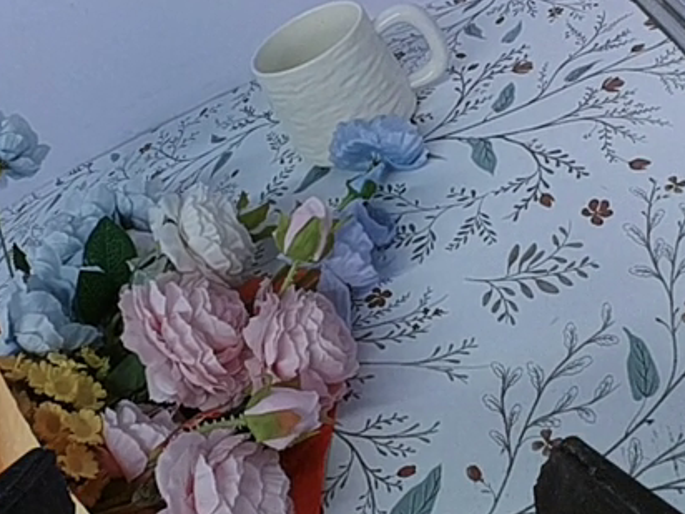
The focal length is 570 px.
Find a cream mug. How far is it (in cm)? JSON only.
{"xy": [325, 70], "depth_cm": 35.4}
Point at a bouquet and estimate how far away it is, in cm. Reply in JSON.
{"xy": [173, 346], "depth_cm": 24.9}
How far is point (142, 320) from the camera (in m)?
0.26
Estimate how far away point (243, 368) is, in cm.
26.0
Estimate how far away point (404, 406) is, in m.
0.25
